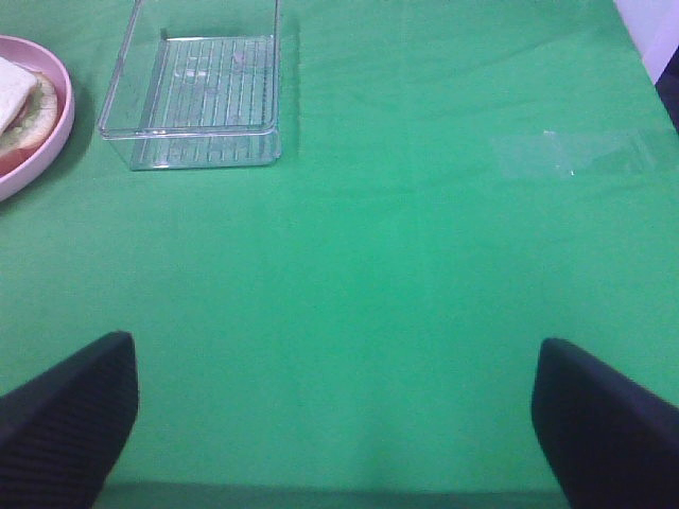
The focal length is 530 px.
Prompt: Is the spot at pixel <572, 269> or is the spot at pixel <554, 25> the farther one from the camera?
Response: the spot at pixel <554, 25>

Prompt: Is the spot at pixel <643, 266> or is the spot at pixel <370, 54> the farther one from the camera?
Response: the spot at pixel <370, 54>

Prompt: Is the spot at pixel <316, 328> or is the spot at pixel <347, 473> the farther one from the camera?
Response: the spot at pixel <316, 328>

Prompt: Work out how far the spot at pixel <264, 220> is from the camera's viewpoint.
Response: 0.403 m

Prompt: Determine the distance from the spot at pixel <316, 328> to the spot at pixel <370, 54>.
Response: 0.288 m

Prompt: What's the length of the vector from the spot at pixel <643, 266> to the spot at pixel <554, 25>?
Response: 0.278 m

